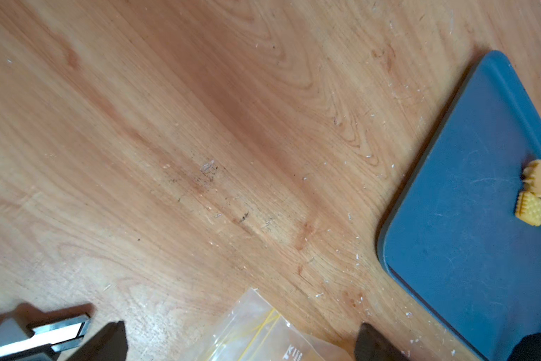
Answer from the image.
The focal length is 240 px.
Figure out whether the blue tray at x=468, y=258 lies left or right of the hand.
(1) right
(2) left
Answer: (1)
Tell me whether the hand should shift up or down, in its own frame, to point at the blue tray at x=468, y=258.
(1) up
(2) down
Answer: (2)
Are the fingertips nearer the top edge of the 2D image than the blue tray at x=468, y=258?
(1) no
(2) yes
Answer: (1)
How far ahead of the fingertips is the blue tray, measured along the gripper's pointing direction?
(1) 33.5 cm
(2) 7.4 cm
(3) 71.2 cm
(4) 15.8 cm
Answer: (4)
